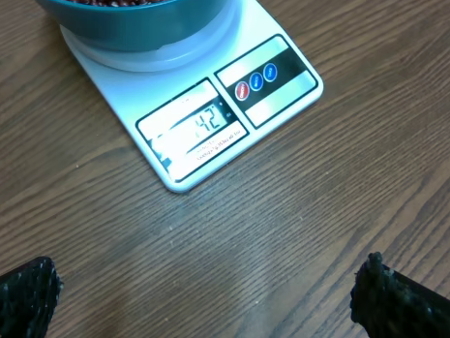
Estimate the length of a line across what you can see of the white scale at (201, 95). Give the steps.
Physical span: about 15.0 cm
Edge pixels: (117, 115), (264, 11)
Apparent span = sqrt((264 - 117)^2 + (115 - 11)^2) = 180 px
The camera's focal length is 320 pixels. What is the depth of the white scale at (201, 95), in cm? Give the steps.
Depth = focal length * physical span / apparent span = 320 * 15.0 / 180 = 26.7 cm
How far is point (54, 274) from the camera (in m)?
0.096
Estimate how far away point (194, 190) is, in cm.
24.1
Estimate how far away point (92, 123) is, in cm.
25.4
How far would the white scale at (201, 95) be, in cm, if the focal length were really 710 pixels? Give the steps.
Depth = focal length * physical span / apparent span = 710 * 15.0 / 180 = 59.2 cm
